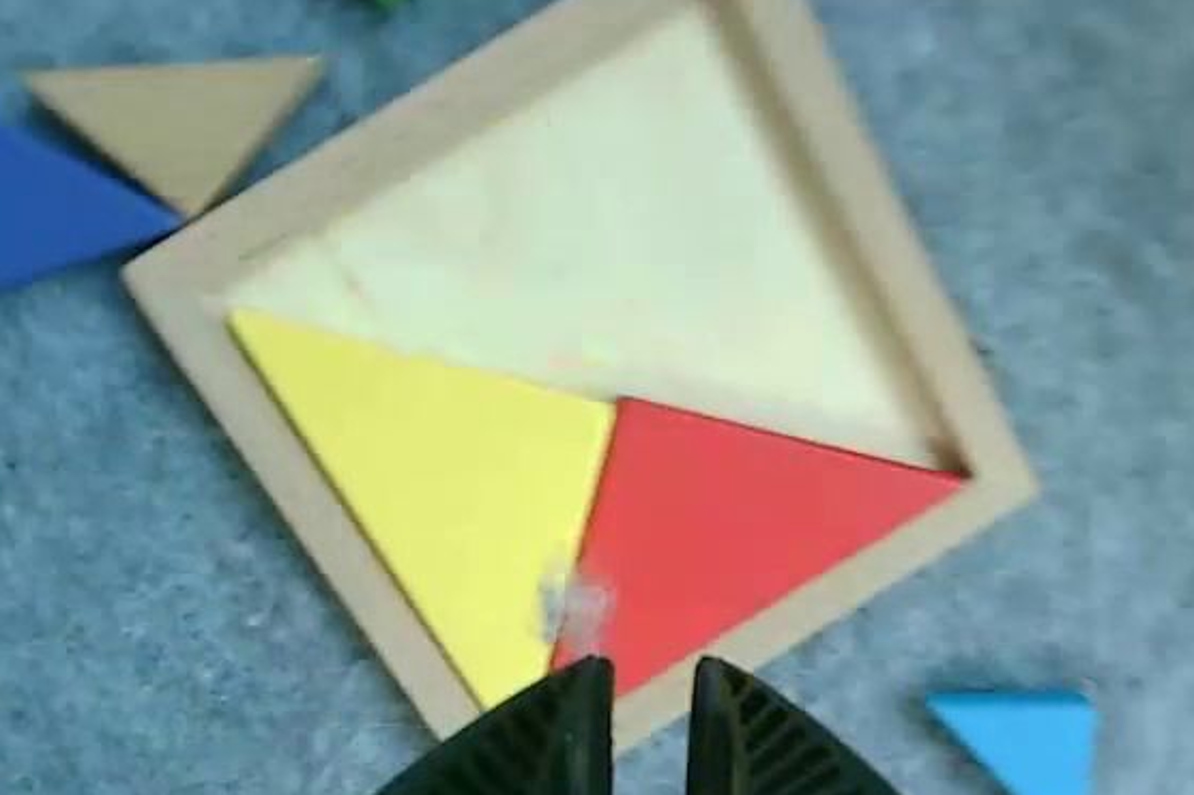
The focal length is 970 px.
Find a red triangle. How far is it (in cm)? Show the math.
Location: (750, 516)
Endpoints: (682, 411), (791, 589)
Size in the image = √((791 − 682)² + (589 − 411)²) = 209 px
True size ≈ 3.9 cm
Distance from the camera = focal length × true size / size in the image = 970 × 3.9 / 209 = 18.1 cm
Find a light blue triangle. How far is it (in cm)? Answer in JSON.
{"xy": [1029, 750], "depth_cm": 19.3}
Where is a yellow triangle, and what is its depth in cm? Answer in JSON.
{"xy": [447, 475], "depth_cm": 17.1}
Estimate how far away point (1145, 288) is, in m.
0.189
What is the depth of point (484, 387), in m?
0.169
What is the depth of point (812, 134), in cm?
16.8
